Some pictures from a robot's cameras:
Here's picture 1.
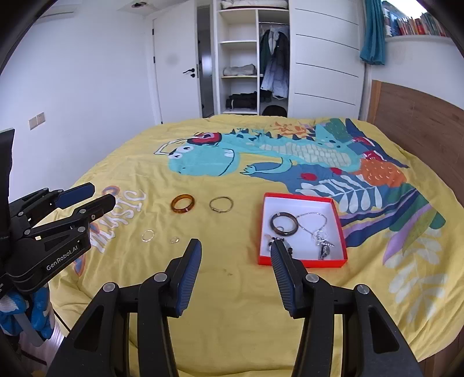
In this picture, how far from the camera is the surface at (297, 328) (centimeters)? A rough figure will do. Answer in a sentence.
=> Its depth is about 24 cm.
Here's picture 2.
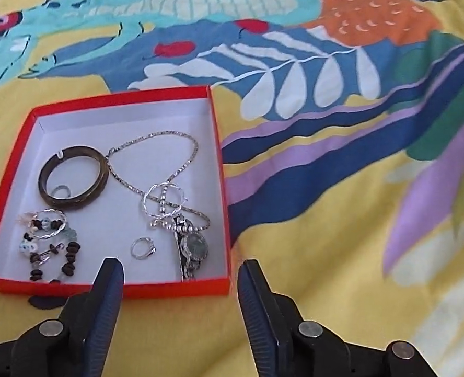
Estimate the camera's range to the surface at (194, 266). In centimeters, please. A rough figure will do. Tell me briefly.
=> Depth: 24 cm.
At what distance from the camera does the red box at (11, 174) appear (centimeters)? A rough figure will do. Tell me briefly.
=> Depth: 26 cm.
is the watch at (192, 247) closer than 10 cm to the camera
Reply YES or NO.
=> NO
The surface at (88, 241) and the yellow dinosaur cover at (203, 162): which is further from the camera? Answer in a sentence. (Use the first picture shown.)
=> It would be the yellow dinosaur cover at (203, 162).
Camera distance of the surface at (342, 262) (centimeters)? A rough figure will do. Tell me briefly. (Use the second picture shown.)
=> Roughly 22 cm.
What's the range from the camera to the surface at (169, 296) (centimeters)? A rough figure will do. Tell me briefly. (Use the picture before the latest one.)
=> Around 6 cm.
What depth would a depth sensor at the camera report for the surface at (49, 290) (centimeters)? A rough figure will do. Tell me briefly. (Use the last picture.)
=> Looks like 20 cm.
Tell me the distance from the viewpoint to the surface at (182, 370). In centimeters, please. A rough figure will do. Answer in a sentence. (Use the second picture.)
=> The depth is 19 cm.
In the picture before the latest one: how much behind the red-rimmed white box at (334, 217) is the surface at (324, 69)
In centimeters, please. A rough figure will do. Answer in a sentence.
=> The gap is 71 cm.
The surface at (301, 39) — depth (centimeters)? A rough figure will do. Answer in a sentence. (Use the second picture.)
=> Its depth is about 46 cm.
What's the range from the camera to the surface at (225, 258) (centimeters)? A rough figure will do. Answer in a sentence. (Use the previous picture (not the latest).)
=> The surface at (225, 258) sits about 38 cm away.
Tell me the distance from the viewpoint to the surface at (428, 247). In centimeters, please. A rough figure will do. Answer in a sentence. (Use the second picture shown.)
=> The camera is 24 cm from the surface at (428, 247).
